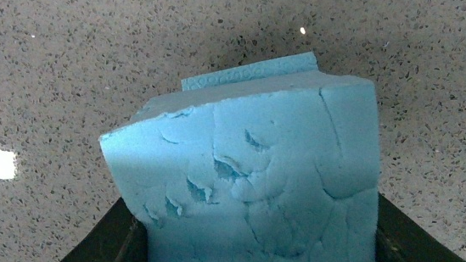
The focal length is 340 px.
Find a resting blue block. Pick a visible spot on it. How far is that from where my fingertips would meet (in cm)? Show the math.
Where the fingertips would meet: pixel (242, 177), depth: about 10.2 cm
Resting blue block: pixel (249, 177), depth: about 6.9 cm
Forward = object depth - fingertip depth = 6.9 - 10.2 = -3.3 cm
Right of the fingertips: about -0.2 cm
Down from the fingertips: about -0.7 cm
Total distance = sqrt(forward^2 + right^2 + down^2) = sqrt((-3.3)^2 + (-0.2)^2 + (-0.7)^2) = 3.4 cm
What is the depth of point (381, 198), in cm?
8.1
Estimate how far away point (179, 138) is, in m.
0.070
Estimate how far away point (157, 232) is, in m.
0.073
